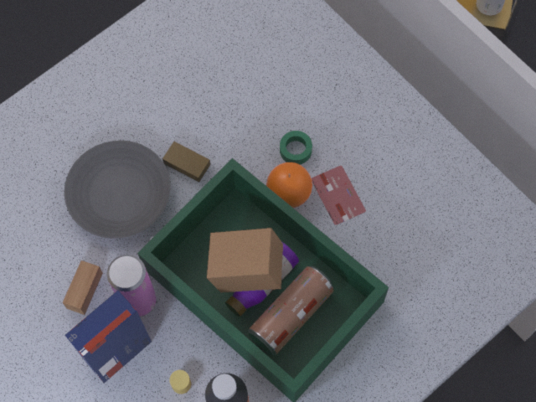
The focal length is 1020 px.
The camera is separated from the box near column 245, row 260 by 1.4m.
The front-to-back separation from the block near column 82, row 287 back to the spot at column 414, row 85 is 0.4m.
Seen from the camera, the can near column 291, row 310 lies at a depth of 1.4m.
The spot at column 272, row 348 lies at roughly 1.4m from the camera.
The plate near column 116, row 189 appears at a camera distance of 1.6m.
